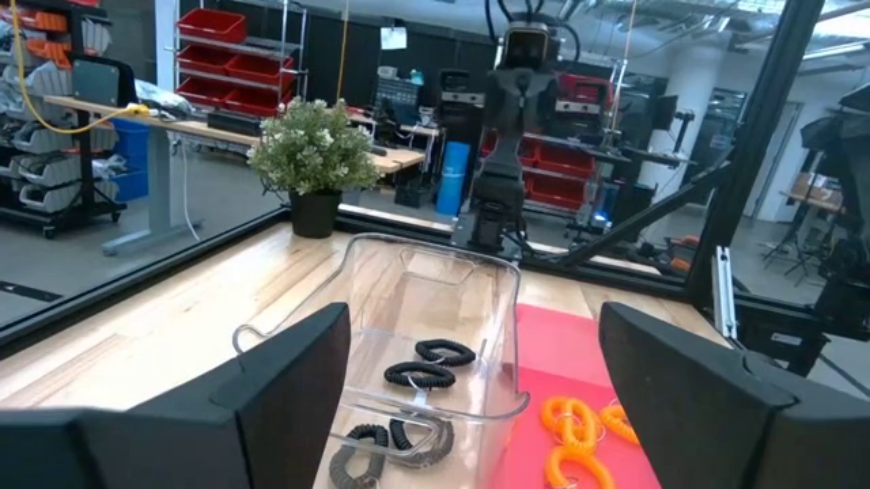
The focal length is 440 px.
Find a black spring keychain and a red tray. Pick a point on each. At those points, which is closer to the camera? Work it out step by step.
Black spring keychain: at (449, 360), depth ≈ 45.2 cm
Red tray: at (200, 59), depth ≈ 407.0 cm
Depths: 45.2 < 407.0
Answer: black spring keychain
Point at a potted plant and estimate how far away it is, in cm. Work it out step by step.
Position in the image: (309, 160)
Edge pixels: (281, 106), (340, 197)
Apparent span = √((340 - 281)² + (197 - 106)²) = 108 px
Physical span ≈ 17.3 cm
Depth = focal length × physical span / apparent span = 440 × 17.3 / 108 = 70.5 cm
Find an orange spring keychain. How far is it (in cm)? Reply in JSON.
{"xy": [612, 420], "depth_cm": 40.0}
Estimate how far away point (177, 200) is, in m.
3.086
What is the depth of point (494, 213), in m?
0.751
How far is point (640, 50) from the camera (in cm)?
416.6
